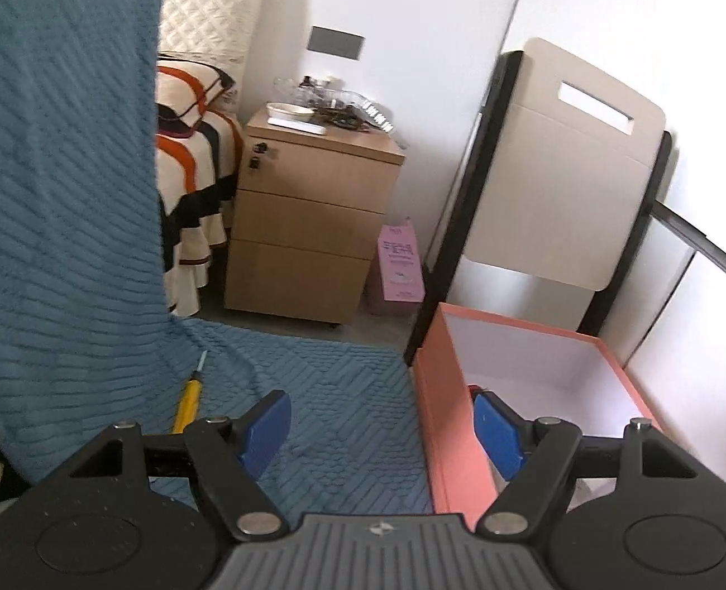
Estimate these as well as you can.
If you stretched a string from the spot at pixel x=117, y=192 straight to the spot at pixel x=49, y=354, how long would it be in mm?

191

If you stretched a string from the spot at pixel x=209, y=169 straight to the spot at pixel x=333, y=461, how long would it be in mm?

748

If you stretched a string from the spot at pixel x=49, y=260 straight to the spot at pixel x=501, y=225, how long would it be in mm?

552

